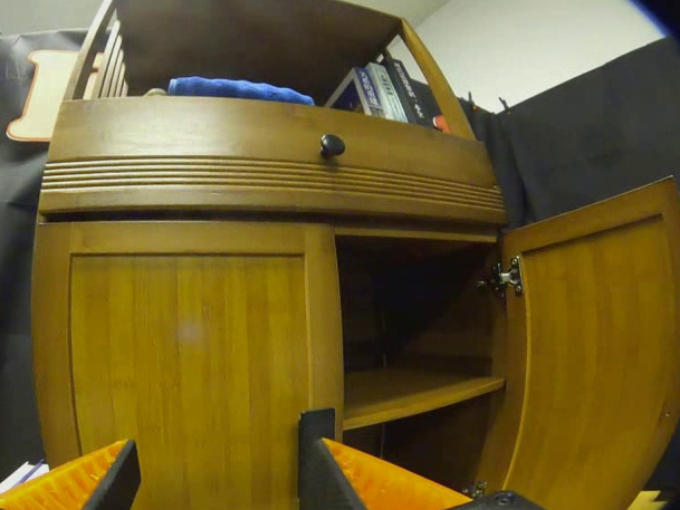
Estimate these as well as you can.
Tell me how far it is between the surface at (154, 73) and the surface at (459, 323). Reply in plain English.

They're about 31.8 inches apart.

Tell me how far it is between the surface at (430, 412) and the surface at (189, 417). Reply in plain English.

They're about 18.7 inches apart.

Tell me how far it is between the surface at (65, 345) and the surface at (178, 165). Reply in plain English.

They're about 7.8 inches apart.

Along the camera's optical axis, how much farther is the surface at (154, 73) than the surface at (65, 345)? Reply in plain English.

Estimated 16.2 inches.

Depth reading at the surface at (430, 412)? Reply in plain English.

Somewhere near 22.6 inches.

